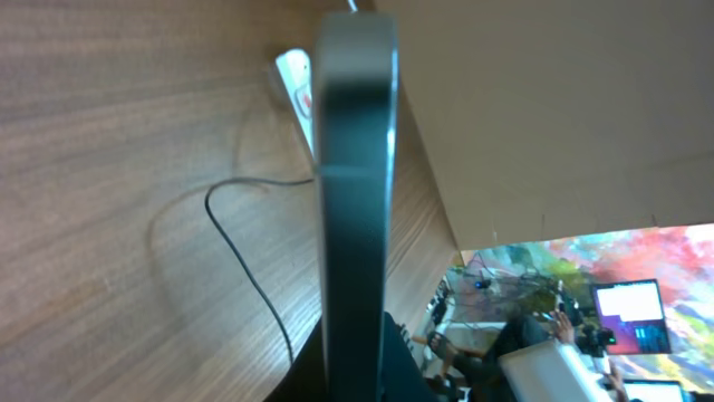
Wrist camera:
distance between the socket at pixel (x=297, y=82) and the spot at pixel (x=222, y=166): 0.190 metres.
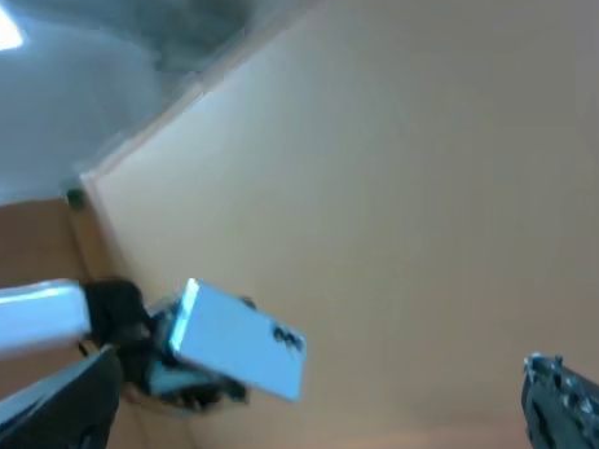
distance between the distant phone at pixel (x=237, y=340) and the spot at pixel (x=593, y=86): 0.516 metres.
